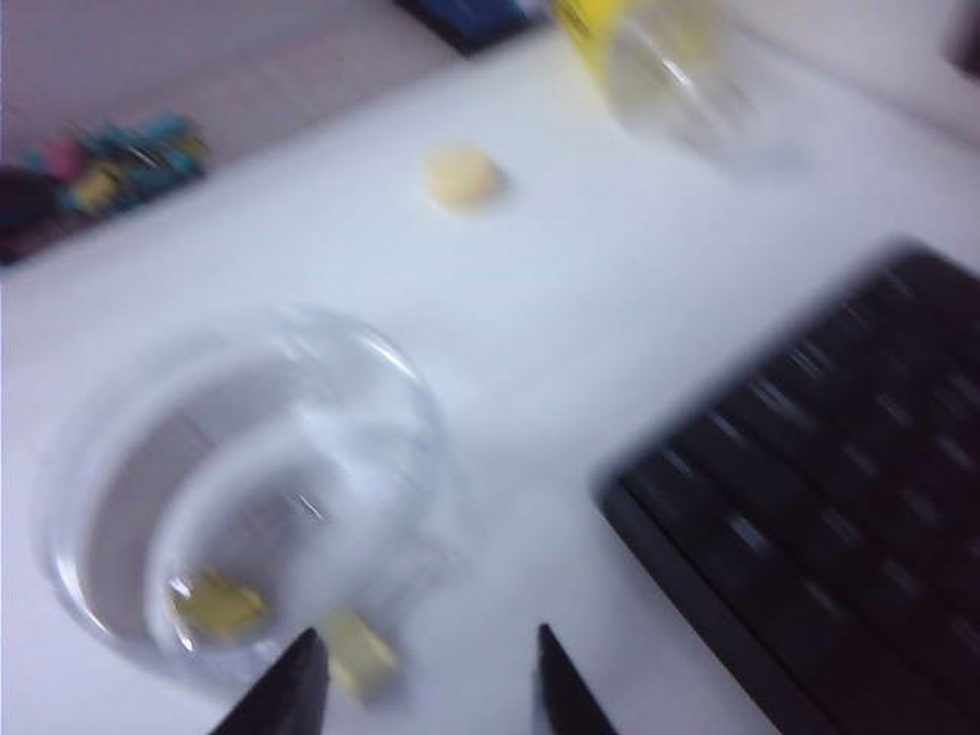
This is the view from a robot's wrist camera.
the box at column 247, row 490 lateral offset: left by 0.080 metres
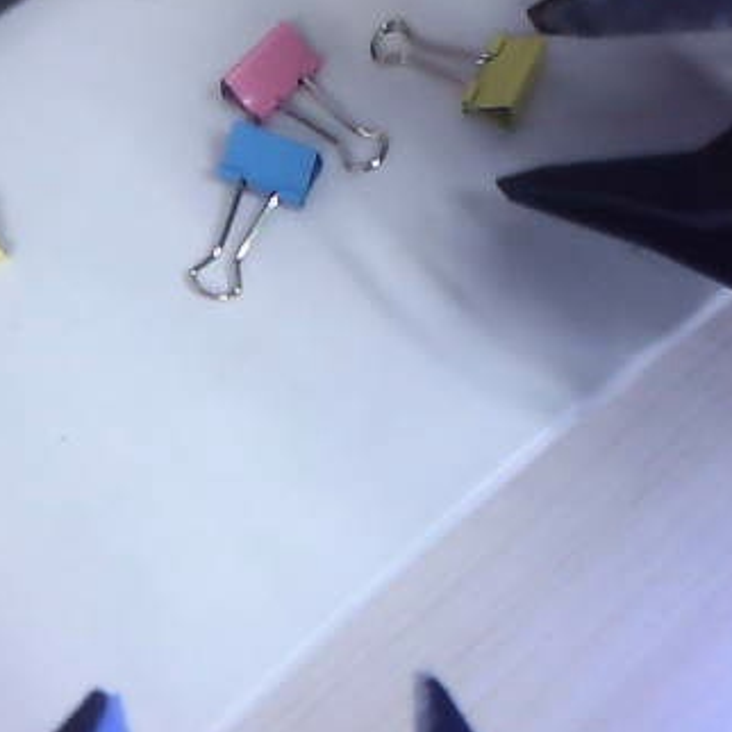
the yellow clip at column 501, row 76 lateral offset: right by 0.044 metres
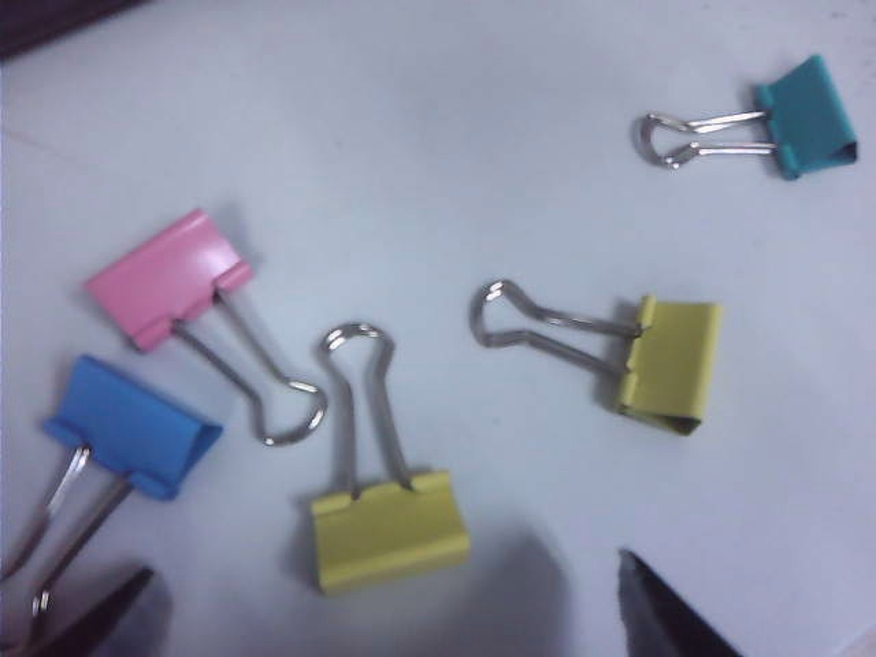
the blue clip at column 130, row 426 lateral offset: left by 0.047 metres
